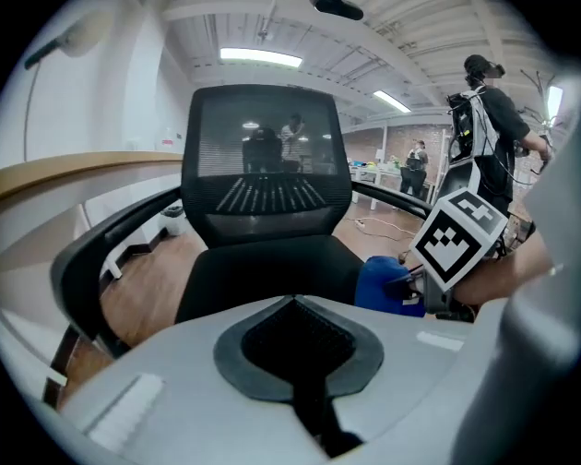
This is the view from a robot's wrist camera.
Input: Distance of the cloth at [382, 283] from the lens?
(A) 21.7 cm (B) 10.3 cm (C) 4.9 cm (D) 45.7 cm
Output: A
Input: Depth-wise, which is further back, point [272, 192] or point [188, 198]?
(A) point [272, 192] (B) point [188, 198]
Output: A
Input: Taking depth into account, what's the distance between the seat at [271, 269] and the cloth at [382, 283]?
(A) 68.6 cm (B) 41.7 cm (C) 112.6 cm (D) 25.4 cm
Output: D
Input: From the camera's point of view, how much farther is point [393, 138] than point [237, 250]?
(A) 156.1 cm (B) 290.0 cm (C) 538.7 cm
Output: B
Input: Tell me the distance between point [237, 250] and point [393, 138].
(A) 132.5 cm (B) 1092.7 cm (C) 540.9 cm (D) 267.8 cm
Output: C
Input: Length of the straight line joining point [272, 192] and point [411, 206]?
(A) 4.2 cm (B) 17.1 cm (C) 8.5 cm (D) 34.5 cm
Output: D
